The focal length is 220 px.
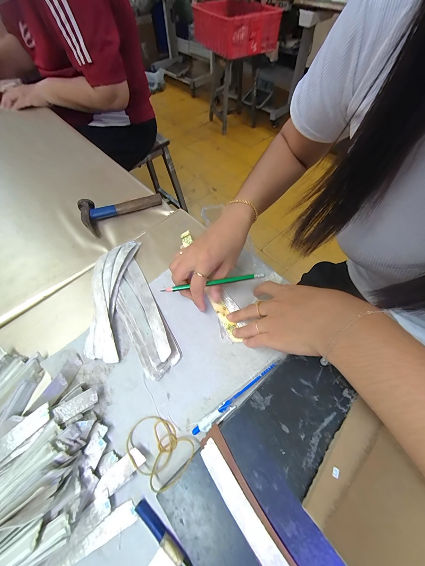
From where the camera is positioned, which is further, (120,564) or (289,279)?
(289,279)

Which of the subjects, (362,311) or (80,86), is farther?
(80,86)

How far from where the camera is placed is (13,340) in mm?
309

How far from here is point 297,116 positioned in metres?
0.276

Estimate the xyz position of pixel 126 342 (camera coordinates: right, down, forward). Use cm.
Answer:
(-12.2, 8.4, 30.7)

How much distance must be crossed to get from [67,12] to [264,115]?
6.142 feet

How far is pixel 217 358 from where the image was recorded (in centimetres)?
29.6

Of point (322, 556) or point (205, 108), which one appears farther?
point (205, 108)

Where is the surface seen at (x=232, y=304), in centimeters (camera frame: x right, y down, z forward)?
(3.0, 3.2, 32.6)

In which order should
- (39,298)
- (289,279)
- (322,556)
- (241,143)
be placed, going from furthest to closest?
(241,143) → (289,279) → (39,298) → (322,556)

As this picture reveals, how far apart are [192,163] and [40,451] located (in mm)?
1823

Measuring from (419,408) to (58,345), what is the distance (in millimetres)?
379

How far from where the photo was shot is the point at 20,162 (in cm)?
52.7

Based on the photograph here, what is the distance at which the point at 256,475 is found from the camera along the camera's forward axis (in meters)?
0.217

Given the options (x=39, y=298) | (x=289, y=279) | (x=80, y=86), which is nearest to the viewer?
(x=39, y=298)

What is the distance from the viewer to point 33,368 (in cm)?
28.1

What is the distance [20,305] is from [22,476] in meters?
0.239

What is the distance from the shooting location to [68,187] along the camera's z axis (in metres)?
0.512

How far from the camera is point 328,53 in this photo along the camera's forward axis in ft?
0.681

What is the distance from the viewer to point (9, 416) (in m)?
0.224

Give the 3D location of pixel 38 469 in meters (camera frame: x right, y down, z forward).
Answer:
(-0.169, 0.182, 0.210)

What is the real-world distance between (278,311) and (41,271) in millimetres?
400

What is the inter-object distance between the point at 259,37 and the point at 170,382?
6.801 feet
